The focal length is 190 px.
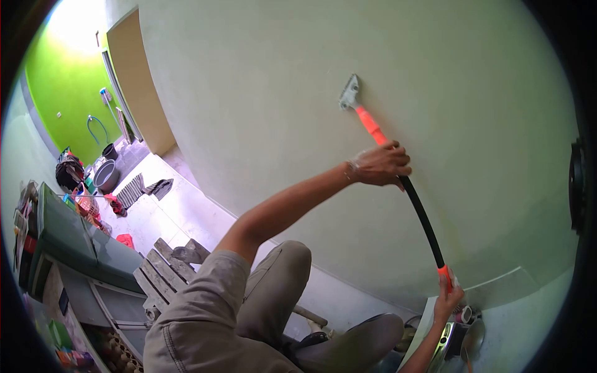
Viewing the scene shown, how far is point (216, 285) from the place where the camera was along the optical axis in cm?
21.5

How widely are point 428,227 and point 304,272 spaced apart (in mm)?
332

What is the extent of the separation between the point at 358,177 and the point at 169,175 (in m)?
2.545

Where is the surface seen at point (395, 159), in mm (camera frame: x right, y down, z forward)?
(225, -59, 369)

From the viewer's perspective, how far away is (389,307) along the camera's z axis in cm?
145.7

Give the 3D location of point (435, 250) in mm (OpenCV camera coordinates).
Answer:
(357, 159, 358)

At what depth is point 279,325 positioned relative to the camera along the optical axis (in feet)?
1.370

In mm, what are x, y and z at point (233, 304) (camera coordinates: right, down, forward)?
(-79, 157, 213)

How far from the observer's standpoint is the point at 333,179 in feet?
1.272

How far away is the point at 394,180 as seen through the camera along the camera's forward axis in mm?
392

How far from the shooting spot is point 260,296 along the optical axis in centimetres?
40.1

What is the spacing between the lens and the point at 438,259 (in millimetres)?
351

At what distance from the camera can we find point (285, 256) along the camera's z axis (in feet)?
1.448

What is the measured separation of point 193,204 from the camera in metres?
1.956

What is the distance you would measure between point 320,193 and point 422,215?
0.841 feet

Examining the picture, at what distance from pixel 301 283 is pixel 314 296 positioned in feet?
4.216

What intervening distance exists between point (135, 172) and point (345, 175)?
3096 mm

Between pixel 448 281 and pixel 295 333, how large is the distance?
1.566 meters
